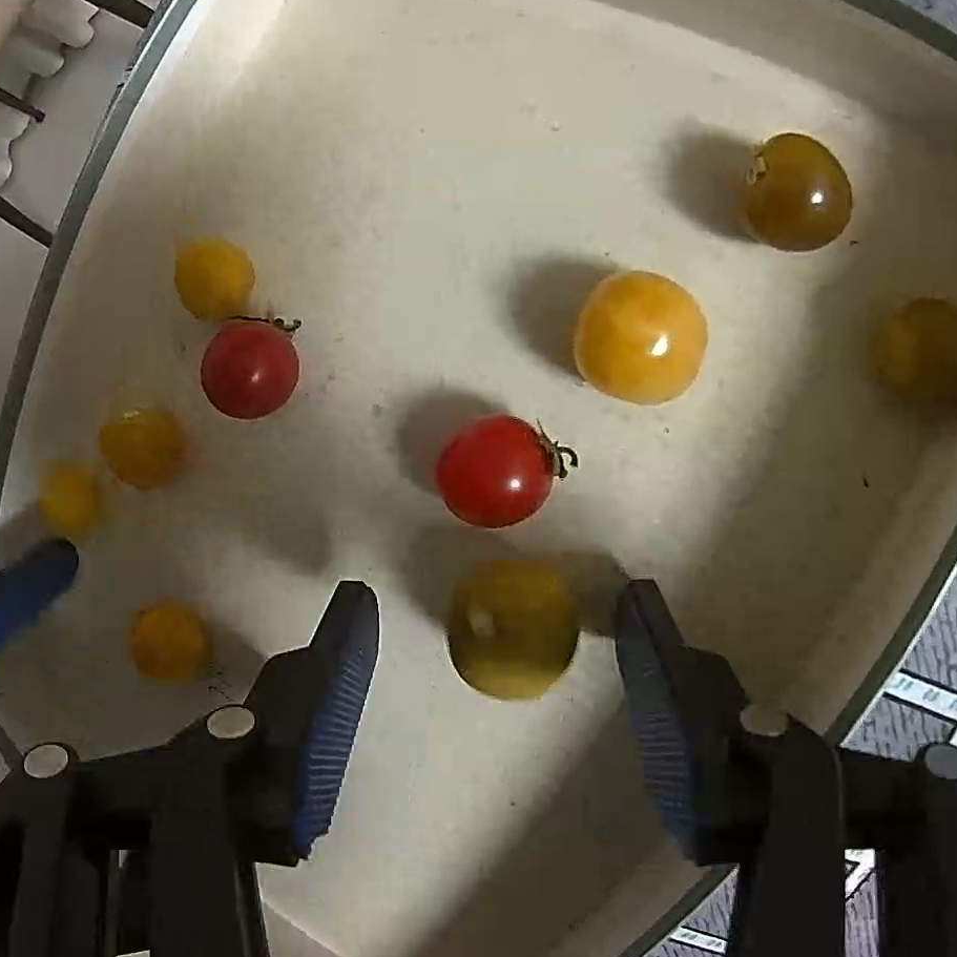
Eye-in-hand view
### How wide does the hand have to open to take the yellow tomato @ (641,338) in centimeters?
2.3 cm

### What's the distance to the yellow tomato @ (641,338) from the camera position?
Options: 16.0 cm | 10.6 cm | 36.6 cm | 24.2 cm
10.6 cm

